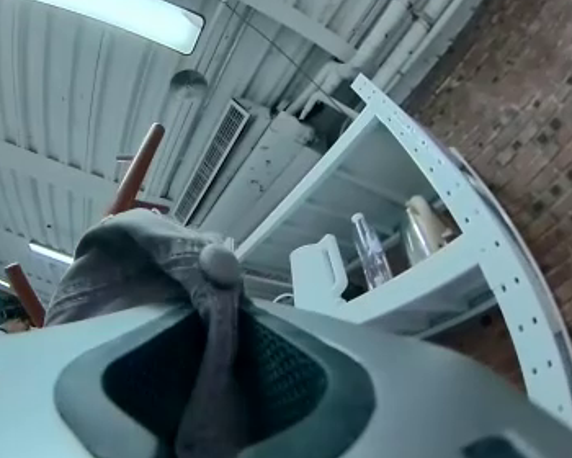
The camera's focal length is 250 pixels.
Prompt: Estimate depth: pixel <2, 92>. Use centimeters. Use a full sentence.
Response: In camera coordinates, pixel <2, 92> has a depth of 91.5 cm.

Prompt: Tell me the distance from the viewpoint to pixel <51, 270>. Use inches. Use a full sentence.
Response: Pixel <51, 270> has a depth from the camera of 126.9 in.

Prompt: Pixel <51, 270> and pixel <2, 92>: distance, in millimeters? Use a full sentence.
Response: Measured in 3D, the distance from pixel <51, 270> to pixel <2, 92> is 3590 mm.

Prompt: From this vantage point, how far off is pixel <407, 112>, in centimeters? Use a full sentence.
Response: Pixel <407, 112> sits 128.7 cm from the camera.

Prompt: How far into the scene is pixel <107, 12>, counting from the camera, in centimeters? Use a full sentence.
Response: The range from the camera to pixel <107, 12> is 61.9 cm.

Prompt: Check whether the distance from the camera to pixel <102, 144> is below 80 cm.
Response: no

